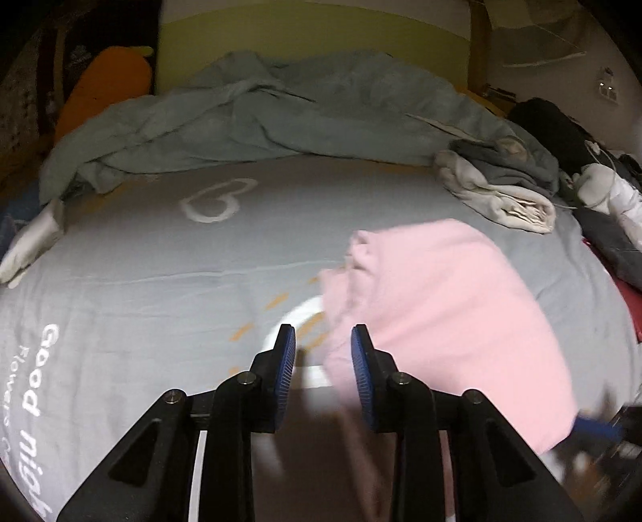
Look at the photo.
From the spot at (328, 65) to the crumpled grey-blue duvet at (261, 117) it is 42cm.
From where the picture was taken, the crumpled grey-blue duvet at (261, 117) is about 42cm away.
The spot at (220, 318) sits 17cm from the camera.
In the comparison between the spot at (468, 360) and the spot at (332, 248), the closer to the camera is the spot at (468, 360).
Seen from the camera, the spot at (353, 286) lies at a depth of 15cm.
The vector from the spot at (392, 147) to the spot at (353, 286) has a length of 38cm.
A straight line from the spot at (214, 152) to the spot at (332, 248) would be 37cm long.
